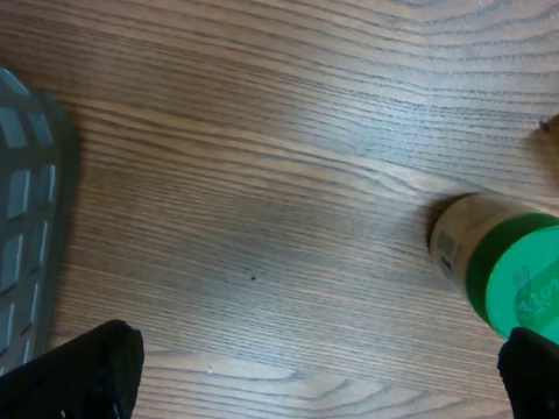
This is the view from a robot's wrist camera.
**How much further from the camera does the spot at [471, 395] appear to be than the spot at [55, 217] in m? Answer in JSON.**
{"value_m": 0.041}

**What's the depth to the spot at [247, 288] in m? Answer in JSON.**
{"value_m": 0.266}

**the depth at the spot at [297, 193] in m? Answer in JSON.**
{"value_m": 0.250}

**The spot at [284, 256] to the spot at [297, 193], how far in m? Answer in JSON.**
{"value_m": 0.044}

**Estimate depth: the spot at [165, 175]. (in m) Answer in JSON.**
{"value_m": 0.252}

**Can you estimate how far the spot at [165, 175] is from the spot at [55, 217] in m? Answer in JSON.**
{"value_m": 0.066}

